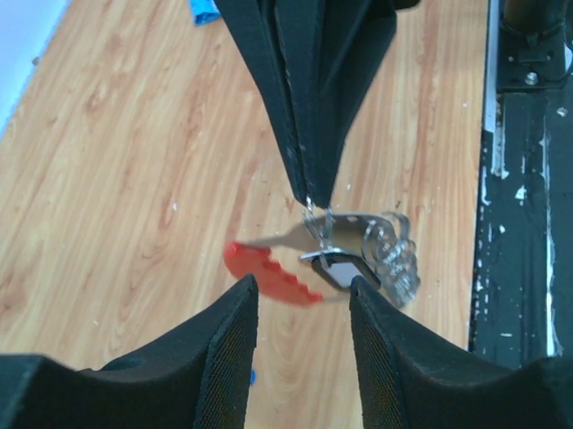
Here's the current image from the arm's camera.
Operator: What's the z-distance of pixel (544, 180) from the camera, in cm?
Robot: I'd say 43.1 centimetres.
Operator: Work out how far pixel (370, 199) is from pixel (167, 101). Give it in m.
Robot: It's about 0.336 metres.
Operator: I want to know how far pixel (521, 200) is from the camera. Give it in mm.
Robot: The depth is 430 millimetres.
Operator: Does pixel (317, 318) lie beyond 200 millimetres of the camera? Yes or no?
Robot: yes
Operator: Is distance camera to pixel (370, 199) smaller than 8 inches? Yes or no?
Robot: no
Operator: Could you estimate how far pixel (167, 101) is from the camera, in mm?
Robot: Looks like 629 millimetres.
